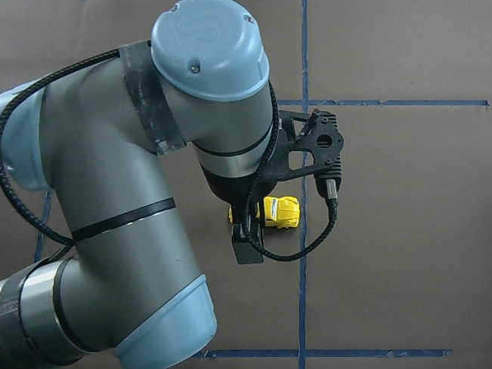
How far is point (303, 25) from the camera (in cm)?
95.1
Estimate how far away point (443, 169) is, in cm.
85.8
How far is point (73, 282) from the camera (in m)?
0.37
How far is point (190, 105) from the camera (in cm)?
37.4
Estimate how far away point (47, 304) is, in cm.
37.0
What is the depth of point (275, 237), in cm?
81.7
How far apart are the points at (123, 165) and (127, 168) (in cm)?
0.3
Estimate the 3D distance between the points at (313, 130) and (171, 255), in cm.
18.8
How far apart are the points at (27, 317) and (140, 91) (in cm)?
17.7
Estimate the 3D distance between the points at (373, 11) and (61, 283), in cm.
75.7
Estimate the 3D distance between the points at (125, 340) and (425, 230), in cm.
54.9
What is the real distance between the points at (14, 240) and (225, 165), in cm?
53.8
